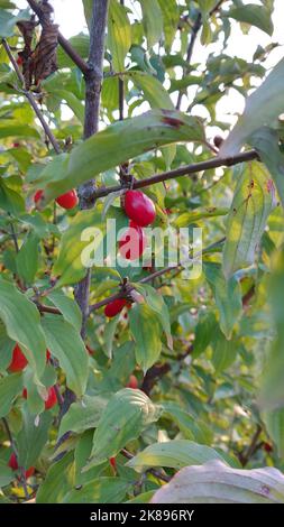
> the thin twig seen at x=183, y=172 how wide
0.4 cm
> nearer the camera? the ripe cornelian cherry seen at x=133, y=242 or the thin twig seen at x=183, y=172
the thin twig
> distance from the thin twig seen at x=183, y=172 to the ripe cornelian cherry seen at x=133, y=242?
7.7 cm
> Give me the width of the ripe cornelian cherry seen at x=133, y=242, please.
1.3 cm
